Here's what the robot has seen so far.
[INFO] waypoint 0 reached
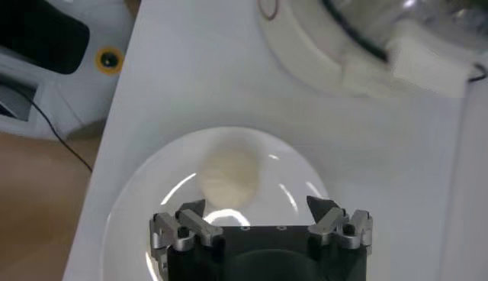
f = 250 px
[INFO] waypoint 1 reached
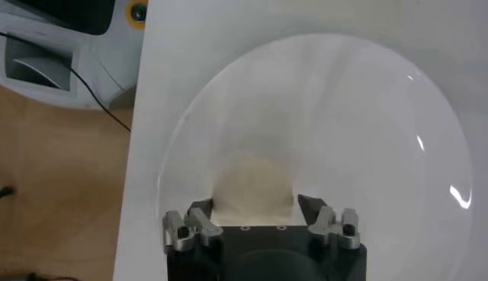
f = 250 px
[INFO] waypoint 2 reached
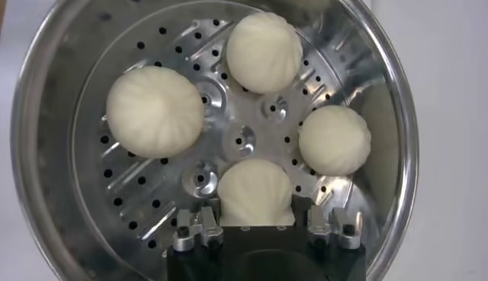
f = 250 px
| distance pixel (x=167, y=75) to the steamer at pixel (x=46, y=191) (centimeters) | 11 |
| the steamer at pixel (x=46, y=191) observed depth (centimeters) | 15 |
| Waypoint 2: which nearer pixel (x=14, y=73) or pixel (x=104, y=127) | pixel (x=104, y=127) |
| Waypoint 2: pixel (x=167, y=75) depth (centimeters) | 20 |
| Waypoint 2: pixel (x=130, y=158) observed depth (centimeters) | 21 |
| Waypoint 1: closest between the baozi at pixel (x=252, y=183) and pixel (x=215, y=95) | pixel (x=215, y=95) |
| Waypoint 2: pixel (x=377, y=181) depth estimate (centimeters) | 24 |
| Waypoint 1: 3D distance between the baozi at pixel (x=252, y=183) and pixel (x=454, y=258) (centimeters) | 23 |
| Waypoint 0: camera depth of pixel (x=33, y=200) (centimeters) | 93 |
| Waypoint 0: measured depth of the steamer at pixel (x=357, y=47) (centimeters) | 24 |
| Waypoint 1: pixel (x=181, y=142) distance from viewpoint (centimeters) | 22 |
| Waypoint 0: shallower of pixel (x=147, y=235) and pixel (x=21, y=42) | pixel (x=147, y=235) |
